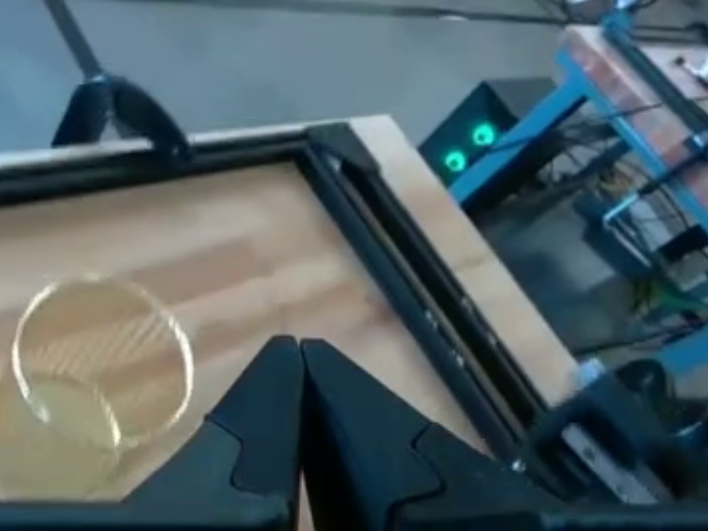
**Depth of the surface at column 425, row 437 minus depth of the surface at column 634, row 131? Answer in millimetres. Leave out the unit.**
-1269

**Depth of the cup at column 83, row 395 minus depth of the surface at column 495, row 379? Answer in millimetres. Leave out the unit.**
-207

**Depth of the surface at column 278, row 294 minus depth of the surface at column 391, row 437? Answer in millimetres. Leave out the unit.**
408

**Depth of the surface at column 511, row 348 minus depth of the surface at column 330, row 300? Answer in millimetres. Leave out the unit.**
94

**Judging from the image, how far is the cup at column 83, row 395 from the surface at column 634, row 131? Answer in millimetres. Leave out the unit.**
1253

